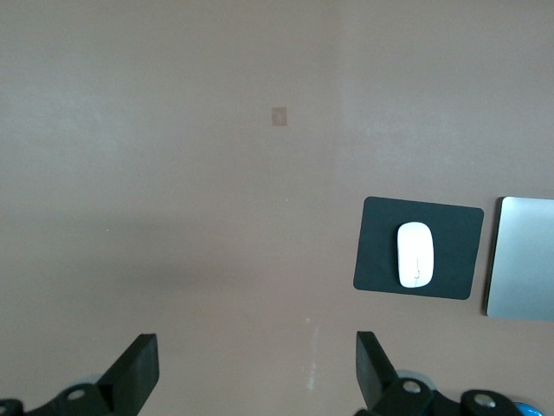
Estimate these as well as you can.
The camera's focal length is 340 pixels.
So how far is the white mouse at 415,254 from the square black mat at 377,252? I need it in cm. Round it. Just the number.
6
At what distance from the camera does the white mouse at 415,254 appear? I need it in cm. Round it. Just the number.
55
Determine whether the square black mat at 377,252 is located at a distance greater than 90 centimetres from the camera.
no
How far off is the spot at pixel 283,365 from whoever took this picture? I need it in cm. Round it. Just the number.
60
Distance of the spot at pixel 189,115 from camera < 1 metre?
yes
